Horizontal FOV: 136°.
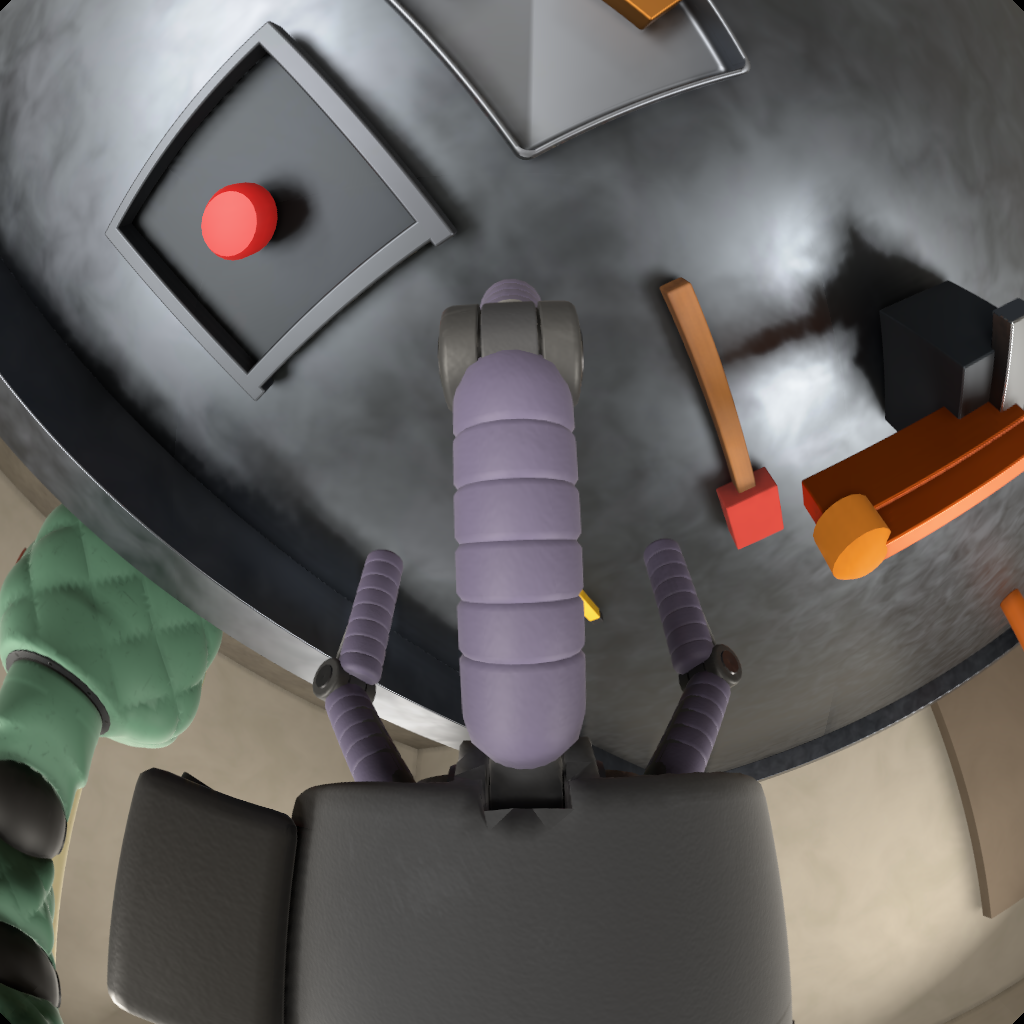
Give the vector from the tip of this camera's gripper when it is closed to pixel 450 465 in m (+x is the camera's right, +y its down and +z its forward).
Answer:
(-0.052, -0.031, 0.211)

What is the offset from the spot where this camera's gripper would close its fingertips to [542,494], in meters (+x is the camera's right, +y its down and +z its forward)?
(0.000, 0.005, -0.091)

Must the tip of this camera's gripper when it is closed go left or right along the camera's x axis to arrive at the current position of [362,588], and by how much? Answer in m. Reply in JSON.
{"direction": "left", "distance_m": 0.052}

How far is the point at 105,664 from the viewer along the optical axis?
327mm

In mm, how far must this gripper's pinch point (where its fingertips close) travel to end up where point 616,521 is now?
272

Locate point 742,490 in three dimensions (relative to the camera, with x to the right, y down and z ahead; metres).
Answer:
(0.201, -0.019, 0.339)

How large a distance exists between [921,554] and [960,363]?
466 millimetres

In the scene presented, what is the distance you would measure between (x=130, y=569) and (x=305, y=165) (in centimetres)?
53.8

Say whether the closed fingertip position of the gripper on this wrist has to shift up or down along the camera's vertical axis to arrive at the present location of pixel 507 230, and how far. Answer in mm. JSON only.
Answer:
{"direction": "up", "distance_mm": 163}

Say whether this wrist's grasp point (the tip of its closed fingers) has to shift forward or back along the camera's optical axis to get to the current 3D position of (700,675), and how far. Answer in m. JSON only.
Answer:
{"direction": "back", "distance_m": 0.023}

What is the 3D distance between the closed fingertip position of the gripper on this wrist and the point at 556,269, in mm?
181

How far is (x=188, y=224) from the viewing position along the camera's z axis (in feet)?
0.608

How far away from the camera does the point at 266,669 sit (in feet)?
8.357

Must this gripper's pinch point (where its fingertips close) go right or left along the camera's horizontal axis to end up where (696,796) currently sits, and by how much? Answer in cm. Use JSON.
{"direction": "right", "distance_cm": 1.8}

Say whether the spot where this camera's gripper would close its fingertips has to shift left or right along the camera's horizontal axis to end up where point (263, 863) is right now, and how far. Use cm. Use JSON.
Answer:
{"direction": "left", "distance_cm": 3.1}

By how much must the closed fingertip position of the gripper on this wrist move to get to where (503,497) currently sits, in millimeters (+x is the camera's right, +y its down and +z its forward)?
(-3, 5, -92)

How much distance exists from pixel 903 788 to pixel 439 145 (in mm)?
3204

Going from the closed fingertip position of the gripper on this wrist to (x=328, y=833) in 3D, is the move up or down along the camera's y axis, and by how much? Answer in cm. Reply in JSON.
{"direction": "down", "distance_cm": 4.3}

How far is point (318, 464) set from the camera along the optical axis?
1.113 feet

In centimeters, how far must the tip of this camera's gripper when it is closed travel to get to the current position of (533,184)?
19.7
